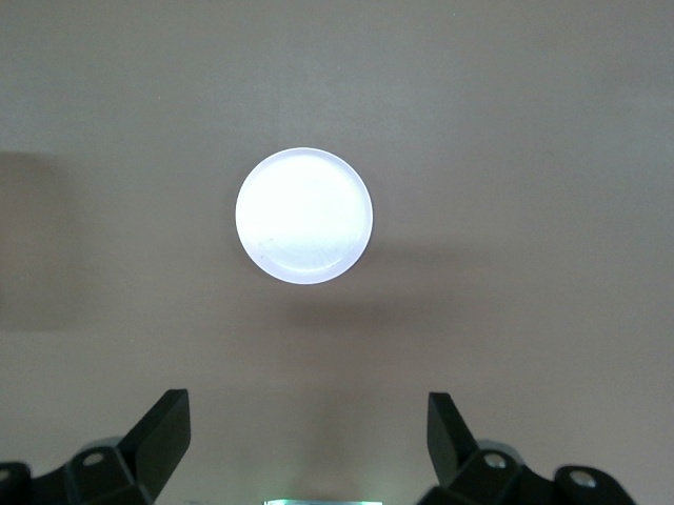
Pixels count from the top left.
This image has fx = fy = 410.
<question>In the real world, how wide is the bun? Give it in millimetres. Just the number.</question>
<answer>Can't see any bun.</answer>
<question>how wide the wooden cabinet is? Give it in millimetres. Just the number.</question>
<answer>No wooden cabinet in view.</answer>
